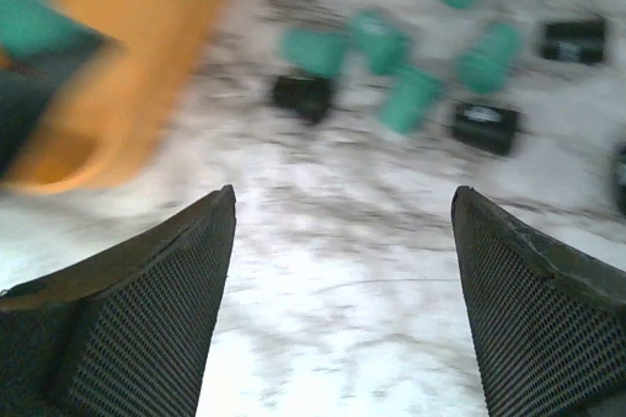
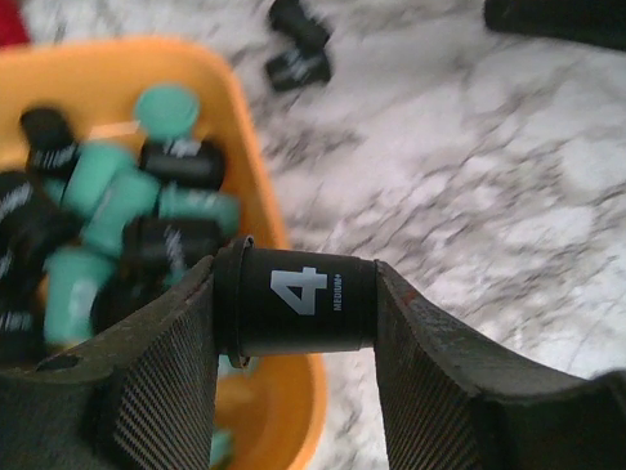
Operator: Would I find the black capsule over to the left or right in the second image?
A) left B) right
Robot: A)
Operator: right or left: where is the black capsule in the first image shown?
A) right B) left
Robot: A)
